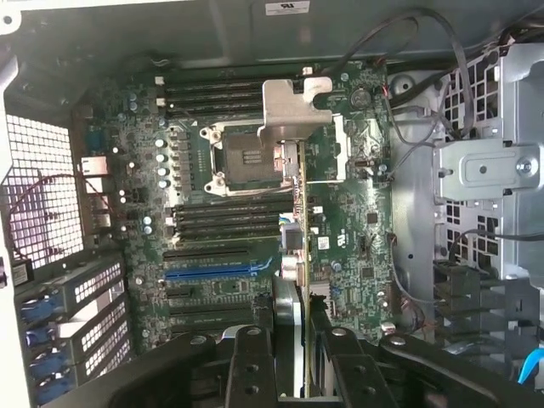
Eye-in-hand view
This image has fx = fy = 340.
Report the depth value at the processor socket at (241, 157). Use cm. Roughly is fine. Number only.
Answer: 34
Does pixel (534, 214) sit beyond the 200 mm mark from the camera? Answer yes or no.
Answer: yes
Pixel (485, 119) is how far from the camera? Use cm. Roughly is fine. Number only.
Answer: 29
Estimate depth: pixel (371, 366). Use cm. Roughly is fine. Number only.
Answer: 8
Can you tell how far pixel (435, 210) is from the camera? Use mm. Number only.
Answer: 371
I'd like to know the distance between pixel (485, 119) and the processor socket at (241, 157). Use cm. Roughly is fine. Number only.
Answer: 23
